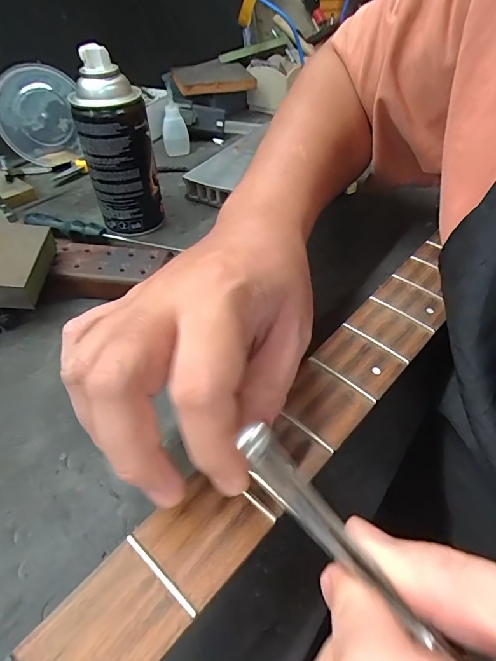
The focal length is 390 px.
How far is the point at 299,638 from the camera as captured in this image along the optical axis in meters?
0.18

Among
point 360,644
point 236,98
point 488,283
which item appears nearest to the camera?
point 360,644

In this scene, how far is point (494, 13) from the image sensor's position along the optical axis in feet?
0.67

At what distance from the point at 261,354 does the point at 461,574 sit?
105 mm

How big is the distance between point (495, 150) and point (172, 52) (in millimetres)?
691

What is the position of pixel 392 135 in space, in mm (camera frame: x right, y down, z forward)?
(115, -155, 313)

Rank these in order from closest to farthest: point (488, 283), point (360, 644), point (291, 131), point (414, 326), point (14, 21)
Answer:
point (360, 644) → point (488, 283) → point (414, 326) → point (291, 131) → point (14, 21)

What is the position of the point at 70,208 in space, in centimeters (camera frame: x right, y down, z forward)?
(-20.7, -14.3, 46.2)

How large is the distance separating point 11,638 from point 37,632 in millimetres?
64

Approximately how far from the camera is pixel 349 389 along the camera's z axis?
0.709 ft

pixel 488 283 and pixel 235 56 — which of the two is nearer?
pixel 488 283

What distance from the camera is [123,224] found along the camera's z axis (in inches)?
15.85

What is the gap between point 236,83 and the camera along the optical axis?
60.0cm

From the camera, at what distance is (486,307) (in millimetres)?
191

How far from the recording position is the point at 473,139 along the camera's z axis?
22.4 centimetres

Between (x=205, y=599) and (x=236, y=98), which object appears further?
(x=236, y=98)

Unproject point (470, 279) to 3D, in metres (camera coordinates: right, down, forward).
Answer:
(0.111, -0.025, 0.198)

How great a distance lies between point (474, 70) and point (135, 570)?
295 millimetres

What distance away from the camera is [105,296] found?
340mm

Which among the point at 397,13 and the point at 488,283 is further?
the point at 397,13

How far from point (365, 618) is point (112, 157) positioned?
0.37m

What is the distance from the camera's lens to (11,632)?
180mm
